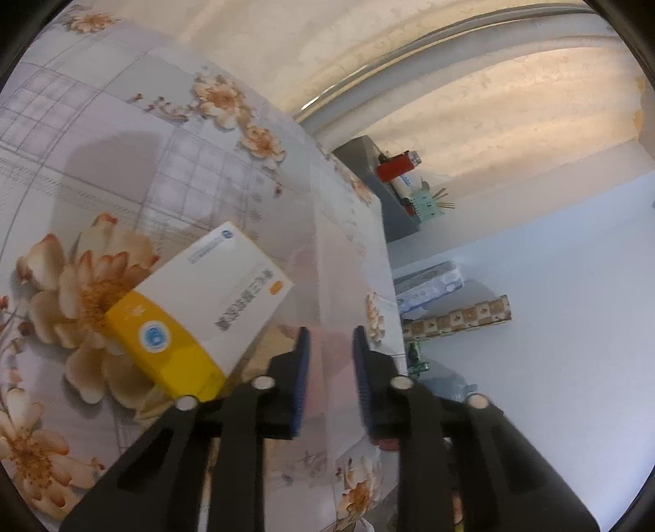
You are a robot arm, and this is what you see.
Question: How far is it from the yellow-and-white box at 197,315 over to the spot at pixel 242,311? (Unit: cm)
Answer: 2.9 centimeters

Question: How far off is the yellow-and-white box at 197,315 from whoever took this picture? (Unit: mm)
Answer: 127 millimeters

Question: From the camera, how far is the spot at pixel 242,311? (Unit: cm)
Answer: 14.7 centimeters

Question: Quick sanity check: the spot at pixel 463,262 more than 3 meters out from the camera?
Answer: Nope

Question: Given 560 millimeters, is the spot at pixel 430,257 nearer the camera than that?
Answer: Nope

